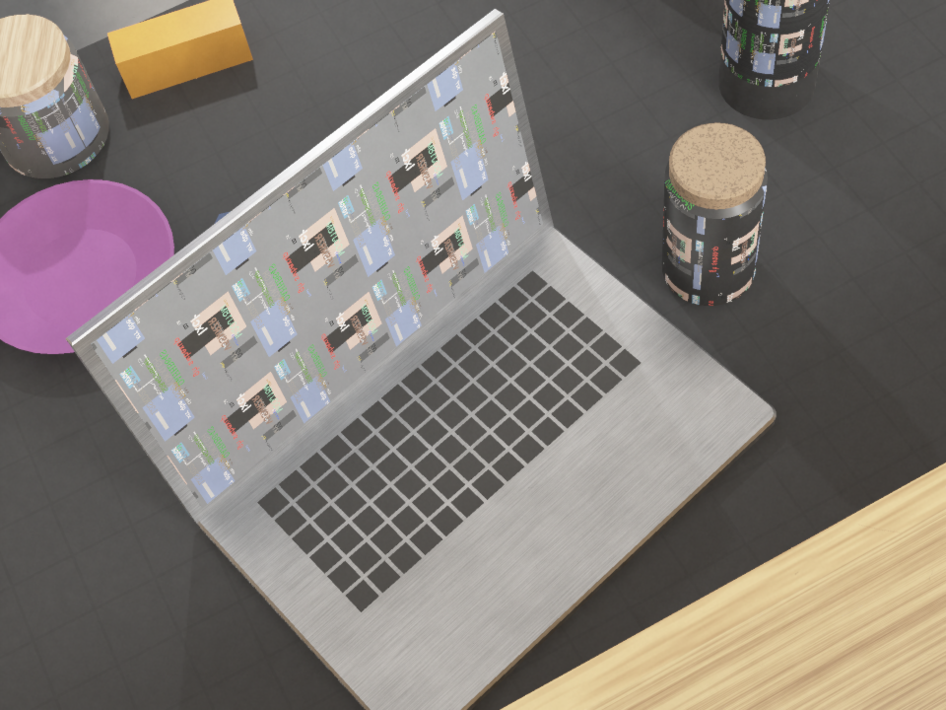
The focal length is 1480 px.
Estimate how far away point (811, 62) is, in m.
1.115
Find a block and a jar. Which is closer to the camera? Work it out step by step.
Block: at (179, 46), depth ≈ 119.9 cm
Jar: at (712, 213), depth ≈ 97.7 cm
Comparison: 97.7 < 119.9
Closer: jar
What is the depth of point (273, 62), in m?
1.235
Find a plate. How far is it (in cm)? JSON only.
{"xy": [74, 258], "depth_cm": 115.0}
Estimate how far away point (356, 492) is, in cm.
101.9
